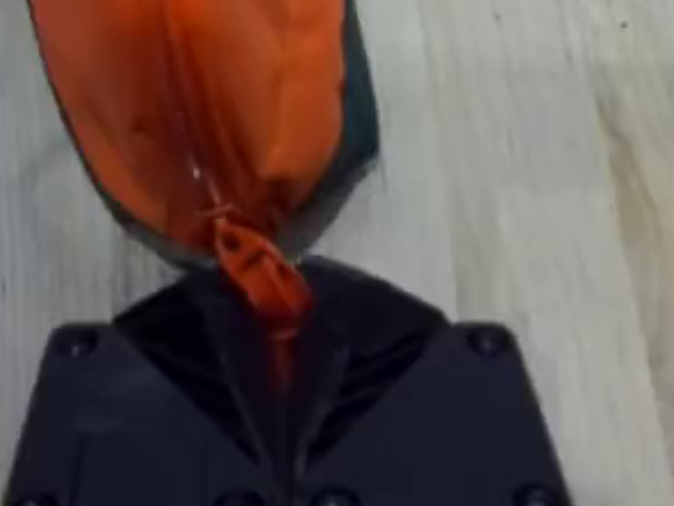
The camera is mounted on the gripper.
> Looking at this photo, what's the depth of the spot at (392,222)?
Roughly 22.5cm from the viewpoint.
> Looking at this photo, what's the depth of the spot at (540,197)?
Roughly 22.9cm from the viewpoint.
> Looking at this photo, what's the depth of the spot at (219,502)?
Roughly 11.2cm from the viewpoint.
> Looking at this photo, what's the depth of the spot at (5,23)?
Roughly 23.6cm from the viewpoint.
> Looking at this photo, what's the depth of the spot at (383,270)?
Roughly 22.2cm from the viewpoint.
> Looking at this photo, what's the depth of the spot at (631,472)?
Roughly 21.2cm from the viewpoint.
